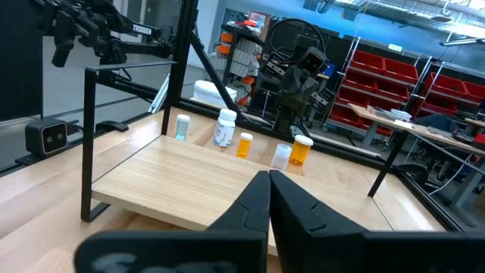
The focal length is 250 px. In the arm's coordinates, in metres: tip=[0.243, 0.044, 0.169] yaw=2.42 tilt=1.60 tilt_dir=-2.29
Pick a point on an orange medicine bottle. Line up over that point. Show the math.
Orange medicine bottle: pixel (246, 136)
Where the gripper would land: below the image
Error right in the image ≈ 0.024 m
Error up in the image ≈ 0.399 m
Image right, in the arm's axes = (cos(yaw), sin(yaw)) = (cos(2.42), sin(2.42)) = (-0.751, 0.661)
Image up, in the arm's axes = (-sin(yaw), cos(yaw)) = (-0.661, -0.751)
Move = error right × image right + error up × image up = 0.024 × (-0.751, 0.661) + 0.399 × (-0.661, -0.751) = (-0.282, -0.284) m
New position = tip + move = (0.243, 0.044) + (-0.282, -0.284) = (-0.039, -0.240) m
Distance to move = √((-0.282)² + (-0.284)²) = 0.400 m
Lined up before moving (within 0.02 m)? 0.400 ≥ 0.02, so no
